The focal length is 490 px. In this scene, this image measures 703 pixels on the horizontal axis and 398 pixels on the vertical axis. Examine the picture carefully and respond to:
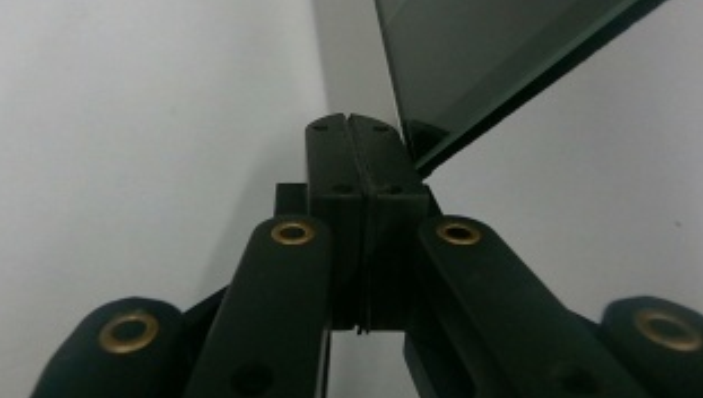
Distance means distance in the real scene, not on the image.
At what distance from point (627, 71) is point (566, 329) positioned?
0.406ft

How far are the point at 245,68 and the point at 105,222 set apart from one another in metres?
0.053

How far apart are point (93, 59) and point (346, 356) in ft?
0.316

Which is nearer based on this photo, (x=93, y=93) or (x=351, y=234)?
(x=351, y=234)

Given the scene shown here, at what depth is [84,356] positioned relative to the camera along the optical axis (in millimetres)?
53

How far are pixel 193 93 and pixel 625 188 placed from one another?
117mm

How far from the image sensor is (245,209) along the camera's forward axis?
0.114 m

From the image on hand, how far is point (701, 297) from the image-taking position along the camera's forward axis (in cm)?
12.9

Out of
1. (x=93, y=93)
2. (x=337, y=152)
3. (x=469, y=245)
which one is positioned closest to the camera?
(x=469, y=245)

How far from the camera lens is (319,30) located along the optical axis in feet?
0.450

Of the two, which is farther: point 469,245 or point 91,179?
point 91,179

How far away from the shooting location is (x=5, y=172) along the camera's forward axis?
106 millimetres

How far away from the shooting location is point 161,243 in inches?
4.23

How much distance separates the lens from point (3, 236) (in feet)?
0.331

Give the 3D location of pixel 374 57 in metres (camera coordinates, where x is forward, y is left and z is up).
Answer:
(0.137, -0.006, 0.040)

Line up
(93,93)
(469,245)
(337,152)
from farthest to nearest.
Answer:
(93,93) > (337,152) > (469,245)

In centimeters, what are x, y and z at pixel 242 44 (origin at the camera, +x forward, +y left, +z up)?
(13.1, 3.0, 4.2)

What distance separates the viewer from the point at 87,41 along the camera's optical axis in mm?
122

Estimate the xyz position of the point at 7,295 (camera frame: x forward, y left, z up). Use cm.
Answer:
(9.7, 7.2, -2.0)

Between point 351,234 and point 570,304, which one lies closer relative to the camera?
point 351,234

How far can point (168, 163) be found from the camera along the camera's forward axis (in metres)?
0.114

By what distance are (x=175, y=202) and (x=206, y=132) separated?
0.020 m

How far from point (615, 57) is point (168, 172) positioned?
136 millimetres
